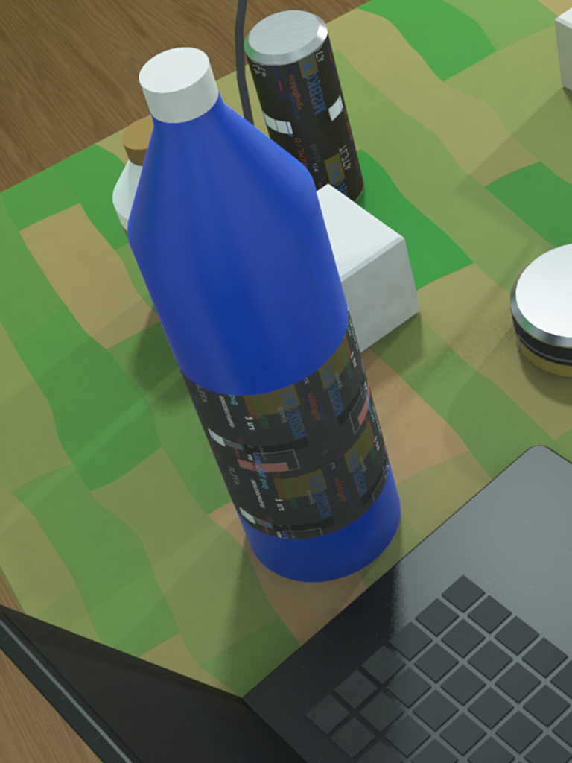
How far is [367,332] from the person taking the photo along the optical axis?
0.930m

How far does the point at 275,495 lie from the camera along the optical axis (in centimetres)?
77.6

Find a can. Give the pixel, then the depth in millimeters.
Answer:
(304, 97), 954 millimeters

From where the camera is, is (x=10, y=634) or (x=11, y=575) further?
(x=11, y=575)

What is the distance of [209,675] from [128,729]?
0.221 m

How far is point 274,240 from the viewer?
0.664 m

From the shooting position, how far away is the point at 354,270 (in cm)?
89.5

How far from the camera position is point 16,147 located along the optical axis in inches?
101.72

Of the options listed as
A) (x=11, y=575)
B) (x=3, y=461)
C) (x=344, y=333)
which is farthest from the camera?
(x=3, y=461)

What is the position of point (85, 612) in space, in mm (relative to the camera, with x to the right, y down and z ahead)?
(-112, 129, 852)

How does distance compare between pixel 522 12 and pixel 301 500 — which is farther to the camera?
pixel 522 12

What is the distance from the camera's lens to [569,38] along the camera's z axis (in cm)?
102.4

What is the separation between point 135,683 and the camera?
2.165 ft

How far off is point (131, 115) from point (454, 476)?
1820 mm

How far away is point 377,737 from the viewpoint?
0.747 meters

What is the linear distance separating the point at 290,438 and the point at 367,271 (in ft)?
0.618

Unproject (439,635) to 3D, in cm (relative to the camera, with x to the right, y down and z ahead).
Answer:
(7.8, 12.9, 77.8)

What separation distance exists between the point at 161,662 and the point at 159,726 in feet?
0.650
